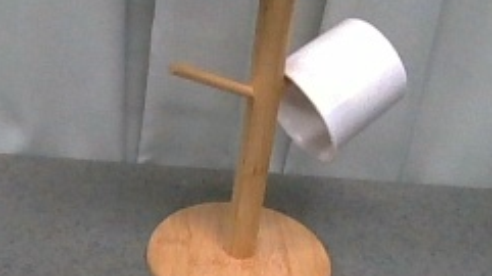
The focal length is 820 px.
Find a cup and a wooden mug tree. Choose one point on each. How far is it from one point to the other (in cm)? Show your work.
Cup: at (348, 76), depth ≈ 50.2 cm
Wooden mug tree: at (233, 260), depth ≈ 57.7 cm
Offset across the image ≈ 13.2 cm
Depth offset = 57.7 - 50.2 = 7.5 cm
Straight-line distance = √(offset across the image² + depth offset²) = √(13.2² + 7.5²) = 15.2 cm
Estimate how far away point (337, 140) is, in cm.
51.0
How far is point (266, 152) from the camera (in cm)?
52.9
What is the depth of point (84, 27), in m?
0.642
